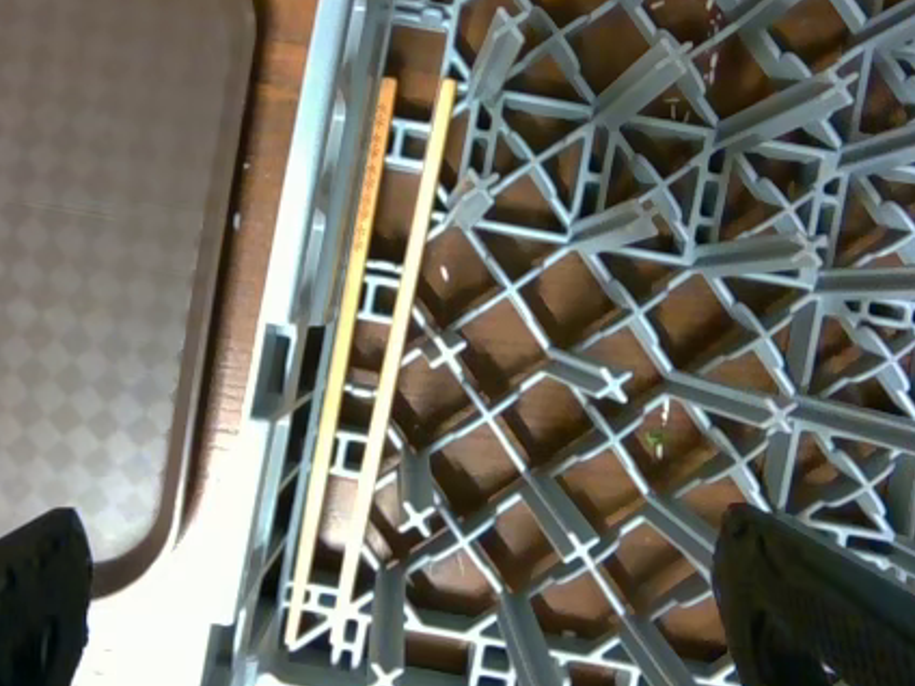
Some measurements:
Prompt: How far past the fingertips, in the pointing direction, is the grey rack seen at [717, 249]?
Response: I'd say 188 mm.

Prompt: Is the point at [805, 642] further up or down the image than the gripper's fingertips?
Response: In the image, the point at [805, 642] appears further down.

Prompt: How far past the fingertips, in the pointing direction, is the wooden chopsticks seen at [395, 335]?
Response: I'd say 189 mm.

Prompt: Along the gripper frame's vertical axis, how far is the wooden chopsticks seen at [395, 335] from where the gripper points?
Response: You'd move 60 mm down.

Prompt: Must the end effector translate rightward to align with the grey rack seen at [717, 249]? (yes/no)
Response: Yes.

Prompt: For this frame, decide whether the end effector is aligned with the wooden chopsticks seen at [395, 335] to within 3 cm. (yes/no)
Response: No.

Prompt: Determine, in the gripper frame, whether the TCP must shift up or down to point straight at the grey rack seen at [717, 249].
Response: Move the gripper down.

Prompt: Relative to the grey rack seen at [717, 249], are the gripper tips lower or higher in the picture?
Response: In the picture, the gripper tips appear lower than the grey rack seen at [717, 249].

